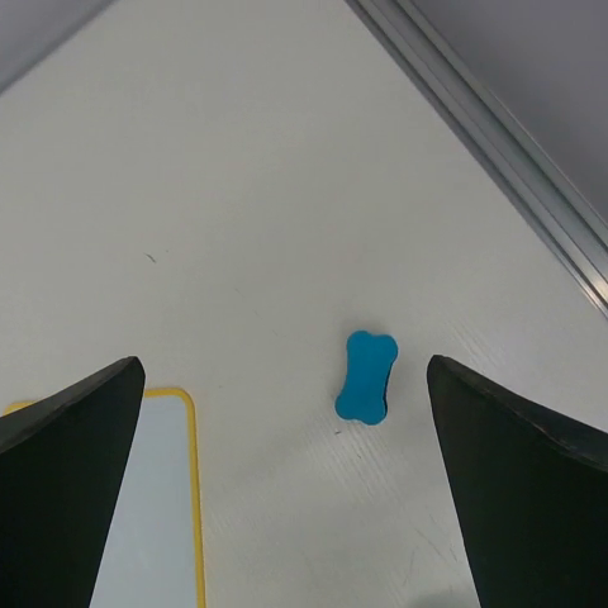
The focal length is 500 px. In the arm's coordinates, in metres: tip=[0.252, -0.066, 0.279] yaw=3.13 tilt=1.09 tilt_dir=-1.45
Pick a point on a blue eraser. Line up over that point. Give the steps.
Blue eraser: at (360, 402)
Where the gripper would land: (369, 390)
Offset right in the image: about -0.008 m
Offset up in the image: about -0.008 m
Image right, in the arm's axes = (cos(yaw), sin(yaw)) = (cos(3.13), sin(3.13)) = (-1.000, 0.012)
Image up, in the arm's axes = (-sin(yaw), cos(yaw)) = (-0.012, -1.000)
Move = offset right * image right + offset up * image up = -0.008 * (-1.000, 0.012) + (-0.008) * (-0.012, -1.000) = (0.008, 0.008) m
Target = tip + move = (0.252, -0.066) + (0.008, 0.008) = (0.260, -0.058) m
Distance to move = sqrt(0.008^2 + 0.008^2) = 0.011 m
Already lined up (within 0.02 m)? 0.011 < 0.02, so yes
